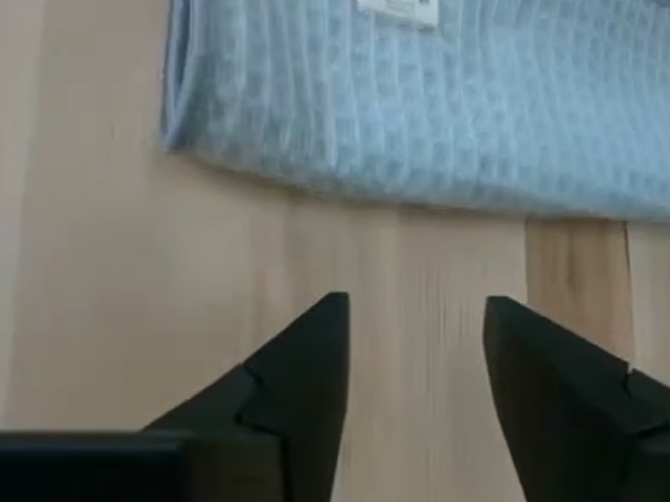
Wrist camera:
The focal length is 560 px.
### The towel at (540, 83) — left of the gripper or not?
No

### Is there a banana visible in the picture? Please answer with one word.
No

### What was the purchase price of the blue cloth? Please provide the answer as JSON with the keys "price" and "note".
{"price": null, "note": "The price of the cloth cannot be determined from the photo."}

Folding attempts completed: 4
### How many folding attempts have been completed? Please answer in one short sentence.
Four folding attempts have been completed.

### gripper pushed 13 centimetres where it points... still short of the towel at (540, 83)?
No

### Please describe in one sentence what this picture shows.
Two black gripper fingers are positioned above a light wooden surface, on which a folded light blue textured cloth with a small white label is lying.

